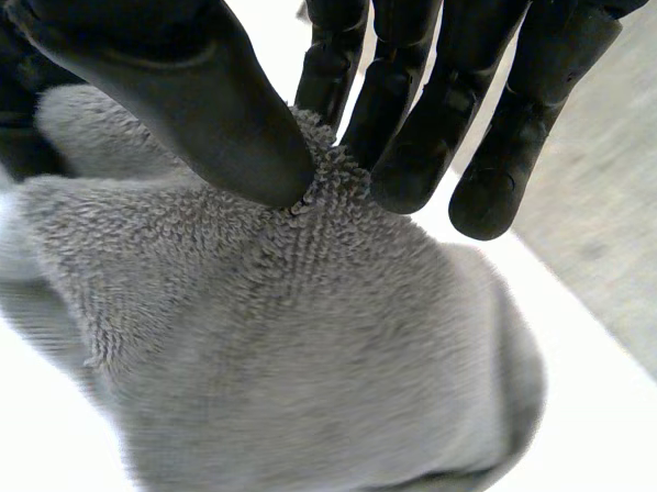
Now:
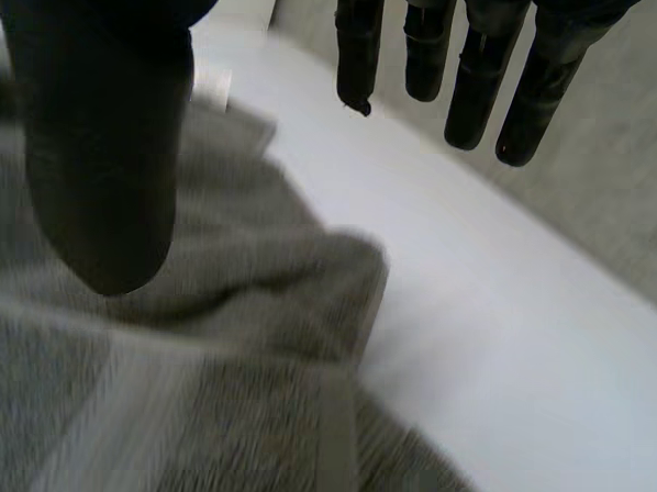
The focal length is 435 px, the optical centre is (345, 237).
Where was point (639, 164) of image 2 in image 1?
[586, 189]
